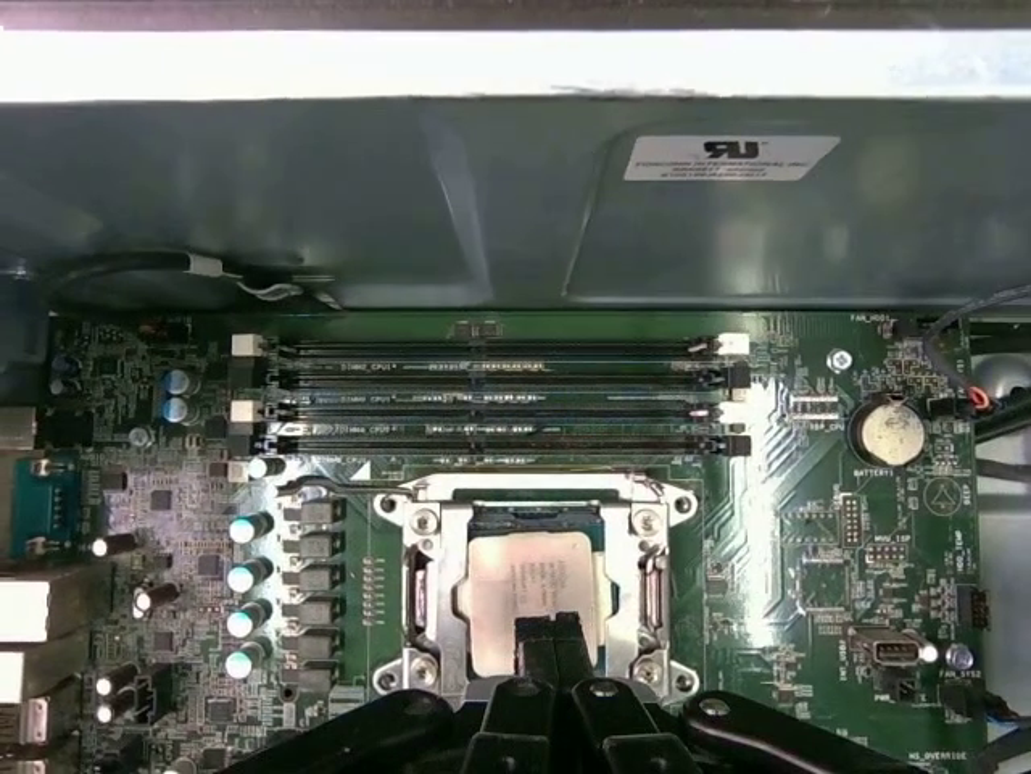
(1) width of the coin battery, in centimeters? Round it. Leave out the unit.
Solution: 2
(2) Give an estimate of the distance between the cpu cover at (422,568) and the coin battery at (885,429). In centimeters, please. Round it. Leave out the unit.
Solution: 15
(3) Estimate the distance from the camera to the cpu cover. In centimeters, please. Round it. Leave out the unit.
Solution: 20
